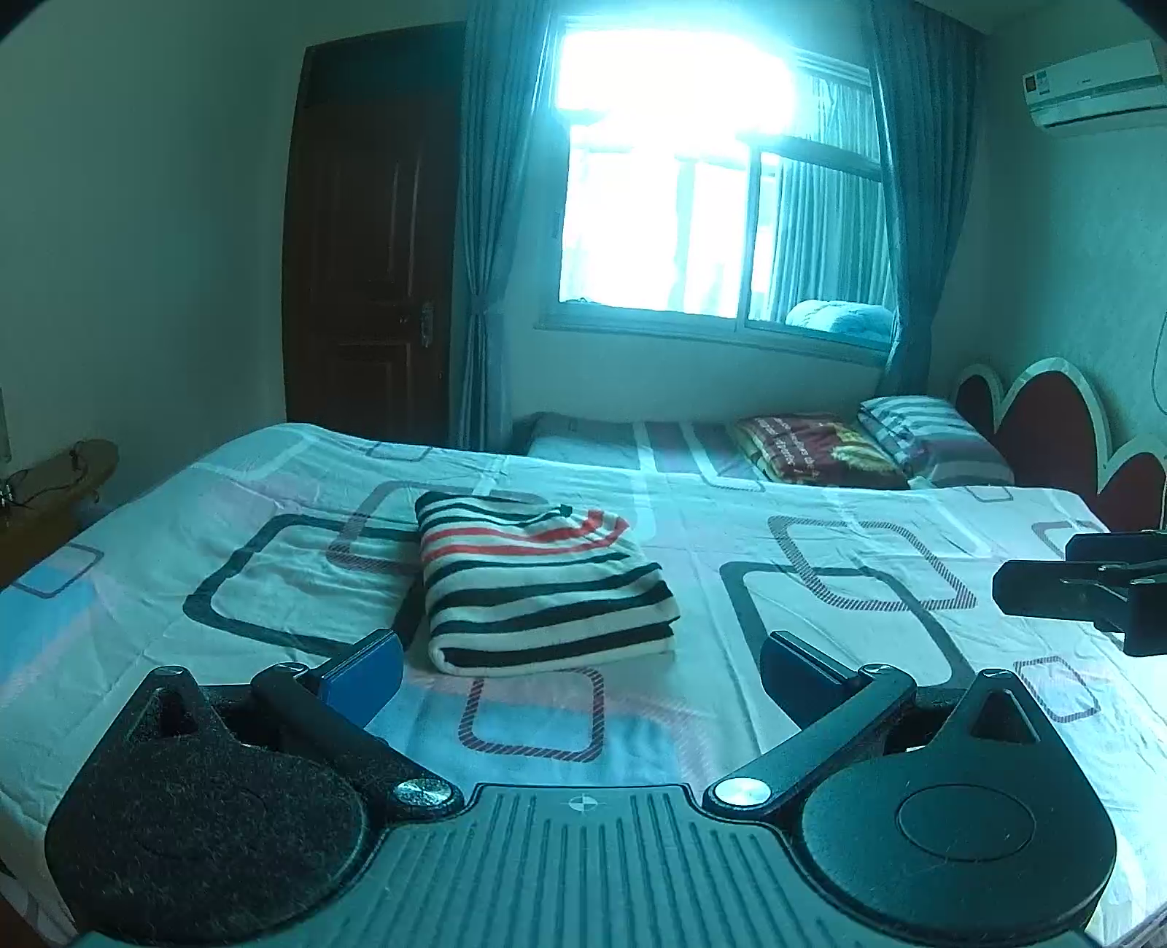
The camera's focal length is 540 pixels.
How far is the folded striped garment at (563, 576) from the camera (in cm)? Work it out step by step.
Real size ≈ 20.6 cm
Edge pixels: (422, 588), (661, 568)
Size in the image = √((661 − 422)² + (588 − 568)²) = 240 px
Depth = focal length × real size ÷ size in the image = 540 × 20.6 ÷ 240 = 46.4 cm
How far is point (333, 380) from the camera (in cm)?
216.9
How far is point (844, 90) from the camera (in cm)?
171.3
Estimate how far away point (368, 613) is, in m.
0.466
